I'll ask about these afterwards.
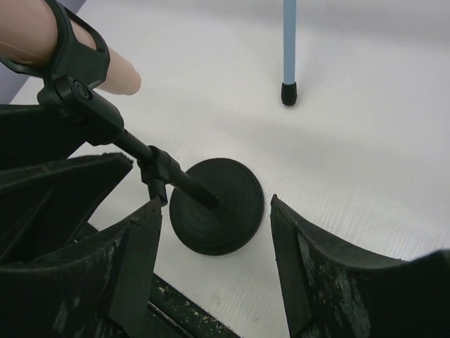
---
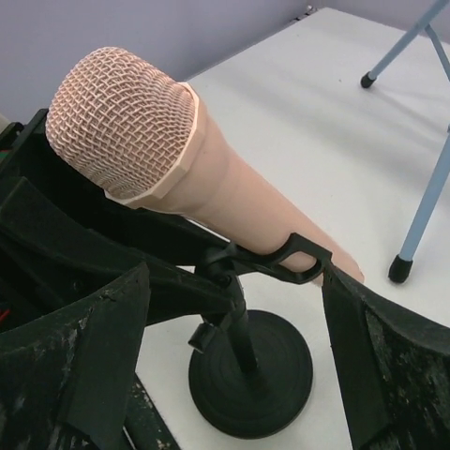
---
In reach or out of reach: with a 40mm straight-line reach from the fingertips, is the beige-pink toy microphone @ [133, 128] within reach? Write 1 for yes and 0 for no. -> 0
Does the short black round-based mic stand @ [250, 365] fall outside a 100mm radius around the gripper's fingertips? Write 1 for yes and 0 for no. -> 1
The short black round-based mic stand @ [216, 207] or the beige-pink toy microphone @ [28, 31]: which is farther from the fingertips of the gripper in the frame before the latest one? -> The short black round-based mic stand
